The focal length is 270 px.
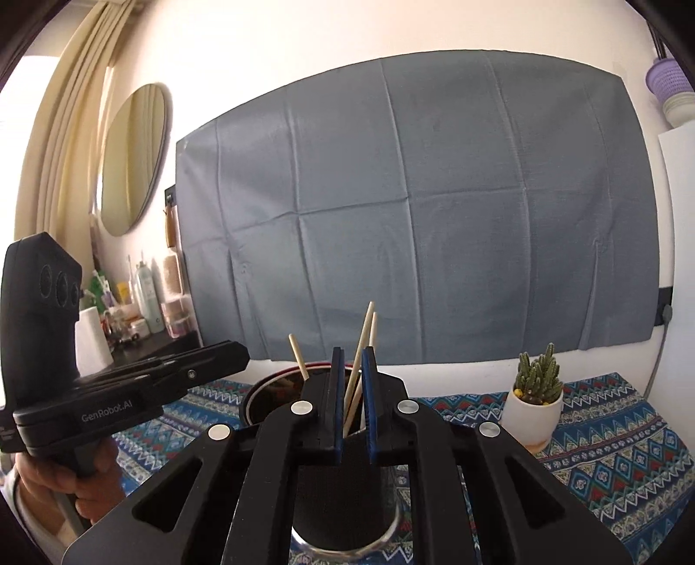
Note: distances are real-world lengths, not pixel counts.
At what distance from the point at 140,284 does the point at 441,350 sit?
836mm

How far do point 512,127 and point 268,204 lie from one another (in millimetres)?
491

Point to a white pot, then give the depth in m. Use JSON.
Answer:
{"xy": [535, 402], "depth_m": 0.226}

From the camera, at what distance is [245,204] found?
1.720 feet

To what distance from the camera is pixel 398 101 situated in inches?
15.23

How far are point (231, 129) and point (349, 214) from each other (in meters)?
0.361

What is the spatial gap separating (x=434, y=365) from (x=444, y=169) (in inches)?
13.89

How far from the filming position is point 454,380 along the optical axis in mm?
465

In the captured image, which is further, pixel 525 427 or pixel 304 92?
pixel 304 92

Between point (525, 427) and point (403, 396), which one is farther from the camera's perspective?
point (525, 427)

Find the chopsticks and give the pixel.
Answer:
[364,343]

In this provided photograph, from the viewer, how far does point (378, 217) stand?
44.6 cm

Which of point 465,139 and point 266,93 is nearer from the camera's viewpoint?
point 465,139

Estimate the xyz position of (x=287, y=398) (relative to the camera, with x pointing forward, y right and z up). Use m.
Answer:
(0.201, -0.048, -0.089)

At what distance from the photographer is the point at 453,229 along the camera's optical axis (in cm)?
41.1

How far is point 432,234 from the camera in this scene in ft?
1.391

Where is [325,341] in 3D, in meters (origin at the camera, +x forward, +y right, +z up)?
(0.534, -0.043, -0.105)

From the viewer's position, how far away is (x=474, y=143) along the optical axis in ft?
1.202

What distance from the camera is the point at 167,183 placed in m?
0.596
